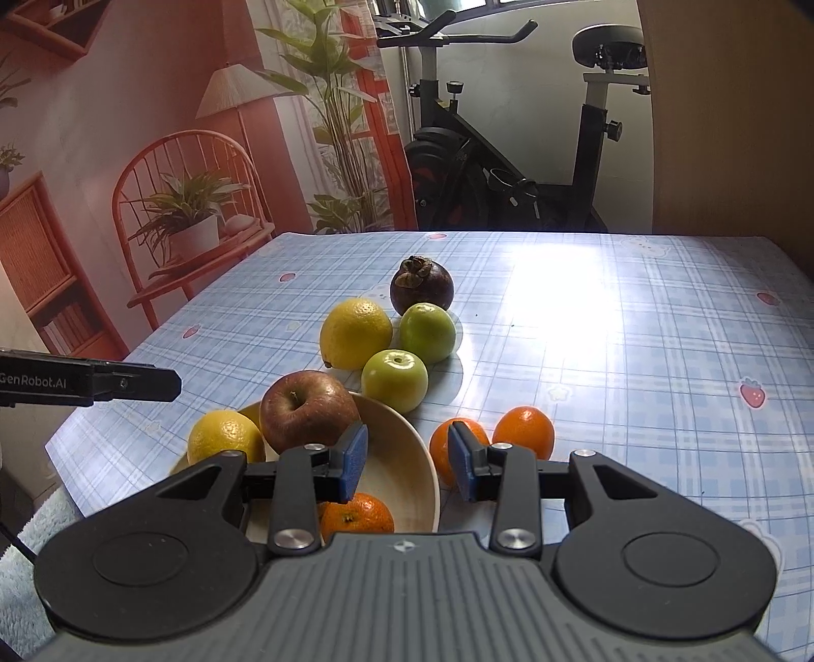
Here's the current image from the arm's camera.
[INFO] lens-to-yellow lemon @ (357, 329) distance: 30 cm
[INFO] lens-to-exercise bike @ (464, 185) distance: 118 cm
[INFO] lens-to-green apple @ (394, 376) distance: 25 cm
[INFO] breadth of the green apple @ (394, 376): 5 cm
